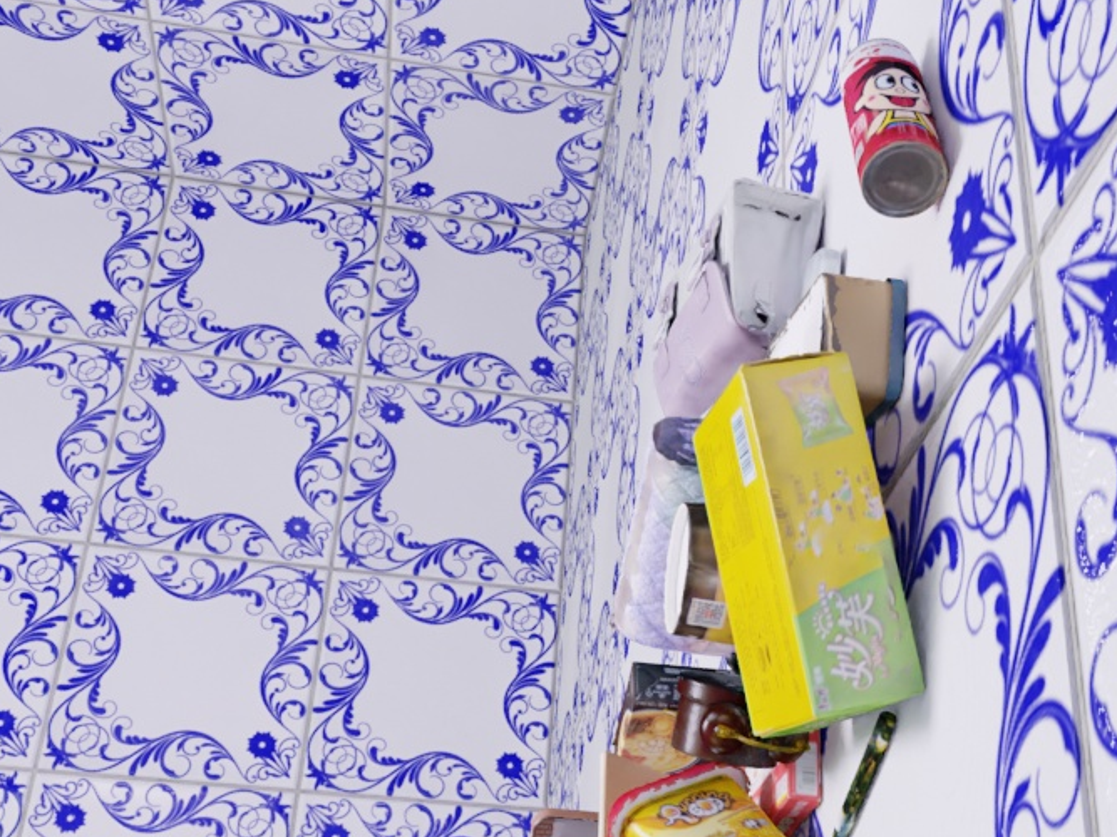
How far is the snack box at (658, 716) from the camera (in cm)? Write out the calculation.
Edge pixels: (625, 688), (739, 688)
Real size ≈ 9.4 cm
Size in pixels = 739 − 625 = 114 px
Focal length ≈ 1540 px
Depth = focal length × real size / size in pixels = 1540 × 9.4 / 114 = 127.0 cm
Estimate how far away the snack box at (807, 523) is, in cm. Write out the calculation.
Edge pixels: (759, 360), (841, 721)
Real size ≈ 22.6 cm
Size in pixels = √((841 − 759)² + (721 − 360)²) = 370 px
Depth = focal length × real size / size in pixels = 1540 × 22.6 / 370 = 94.1 cm
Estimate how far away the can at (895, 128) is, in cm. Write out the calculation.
Edge pixels: (870, 41), (914, 216)
Real size ≈ 11.3 cm
Size in pixels = √((914 − 870)² + (216 − 41)²) = 180 px
Depth = focal length × real size / size in pixels = 1540 × 11.3 / 180 = 96.7 cm
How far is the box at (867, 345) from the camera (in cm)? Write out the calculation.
Edge pixels: (867, 278), (867, 421)
Real size ≈ 9.7 cm
Size in pixels = 421 − 278 = 143 px
Depth = focal length × real size / size in pixels = 1540 × 9.7 / 143 = 104.5 cm
